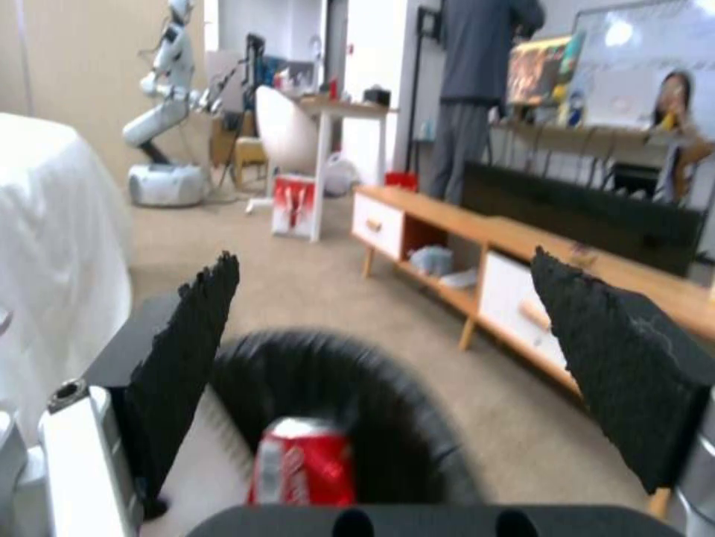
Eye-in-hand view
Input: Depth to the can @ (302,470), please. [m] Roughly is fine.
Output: 0.2 m
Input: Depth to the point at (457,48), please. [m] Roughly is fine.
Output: 2.3 m
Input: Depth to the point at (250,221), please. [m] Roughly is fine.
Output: 2.8 m
